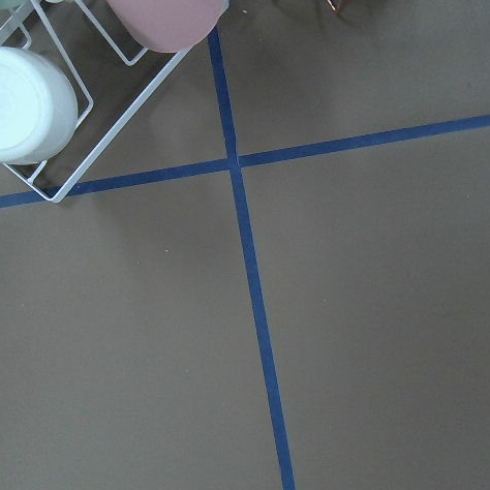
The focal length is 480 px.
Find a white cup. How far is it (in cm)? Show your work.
Pixel: (5, 102)
Edge pixels: (1, 162), (9, 48)
Apparent span = √((9 - 1)² + (162 - 48)²) = 114 px
Real span ≈ 5.8 cm
Distance from the camera = focal length × real span / apparent span = 480 × 5.8 / 114 = 24.4 cm
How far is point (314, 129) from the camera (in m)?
0.403
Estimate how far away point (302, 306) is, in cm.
39.7
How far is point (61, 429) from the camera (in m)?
0.395
